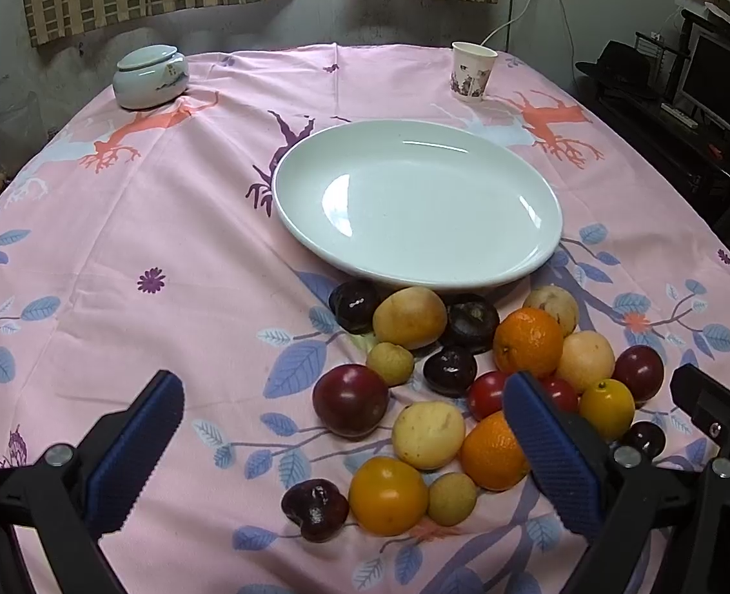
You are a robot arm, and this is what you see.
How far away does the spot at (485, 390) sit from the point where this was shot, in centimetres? 21.8
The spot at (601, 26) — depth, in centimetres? 103.8
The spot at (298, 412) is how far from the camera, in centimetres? 22.5
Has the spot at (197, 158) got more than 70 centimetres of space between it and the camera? no
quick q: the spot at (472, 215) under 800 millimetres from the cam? yes
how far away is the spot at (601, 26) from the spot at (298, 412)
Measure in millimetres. 1646
